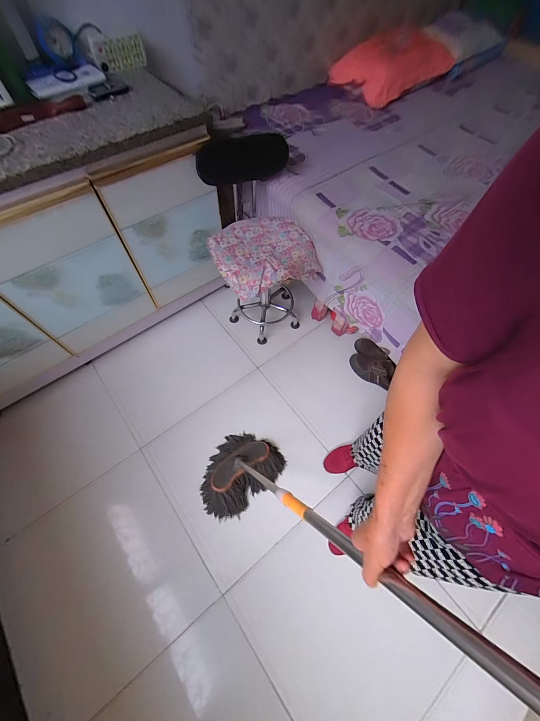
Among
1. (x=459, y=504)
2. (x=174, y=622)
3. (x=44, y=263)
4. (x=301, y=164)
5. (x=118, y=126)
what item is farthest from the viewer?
(x=174, y=622)

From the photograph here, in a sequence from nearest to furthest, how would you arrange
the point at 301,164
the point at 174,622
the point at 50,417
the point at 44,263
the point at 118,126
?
the point at 118,126 → the point at 44,263 → the point at 301,164 → the point at 50,417 → the point at 174,622

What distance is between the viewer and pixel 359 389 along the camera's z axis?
1336 mm

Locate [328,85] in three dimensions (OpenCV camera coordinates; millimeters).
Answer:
(291, -1355, 1382)

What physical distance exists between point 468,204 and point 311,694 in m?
1.741

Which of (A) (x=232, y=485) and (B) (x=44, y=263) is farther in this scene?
(A) (x=232, y=485)

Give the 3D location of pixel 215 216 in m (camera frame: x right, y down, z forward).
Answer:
(-0.220, -0.576, 1.121)

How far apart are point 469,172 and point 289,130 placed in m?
0.779

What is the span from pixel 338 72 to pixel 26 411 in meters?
2.152

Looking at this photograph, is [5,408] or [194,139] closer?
[194,139]

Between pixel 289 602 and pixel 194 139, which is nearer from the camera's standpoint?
pixel 194 139

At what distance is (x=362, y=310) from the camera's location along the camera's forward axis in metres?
1.111

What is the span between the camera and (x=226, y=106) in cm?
118.6

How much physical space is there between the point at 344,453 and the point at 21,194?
4.224 ft

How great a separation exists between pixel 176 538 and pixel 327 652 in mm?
1577

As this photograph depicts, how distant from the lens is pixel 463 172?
1.184 m

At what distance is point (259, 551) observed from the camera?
1.003m

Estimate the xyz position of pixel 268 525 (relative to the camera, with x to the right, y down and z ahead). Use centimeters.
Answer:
(-0.6, 61.3, 104.0)

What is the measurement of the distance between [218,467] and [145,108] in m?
1.170

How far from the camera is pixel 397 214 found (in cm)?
103.5

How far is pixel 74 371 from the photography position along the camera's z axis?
52.03 inches

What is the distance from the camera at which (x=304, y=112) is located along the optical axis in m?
1.276

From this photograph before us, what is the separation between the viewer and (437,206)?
3.428 feet
